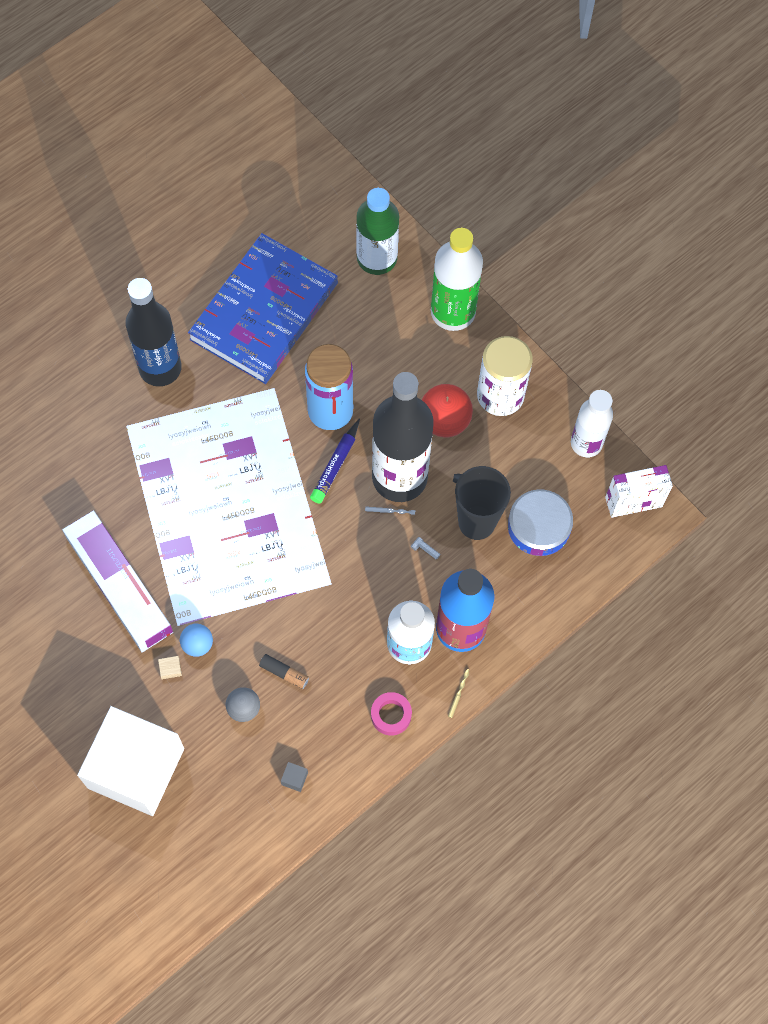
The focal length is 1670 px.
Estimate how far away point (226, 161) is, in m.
2.44
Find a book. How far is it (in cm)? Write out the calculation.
Pixel: (263, 308)
Edge pixels: (225, 360), (300, 255)
Span in the image = √((300 - 225)² + (360 - 255)²) = 129 px
Real span ≈ 19.1 cm
Distance = focal length × real span / span in the image = 1670 × 19.1 / 129 = 247.3 cm
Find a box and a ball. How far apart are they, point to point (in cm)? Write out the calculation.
Box: at (117, 581), depth ≈ 217.5 cm
Ball: at (196, 640), depth ≈ 214.2 cm
Gap across the image ≈ 13.0 cm
Depth gap = 217.5 - 214.2 = 3.3 cm
Distance = √(gap across the image² + depth gap²) = √(13.0² + 3.3²) = 13.4 cm
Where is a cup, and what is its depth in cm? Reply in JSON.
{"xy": [481, 500], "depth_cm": 223.5}
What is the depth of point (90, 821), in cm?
210.1
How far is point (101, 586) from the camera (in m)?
2.17
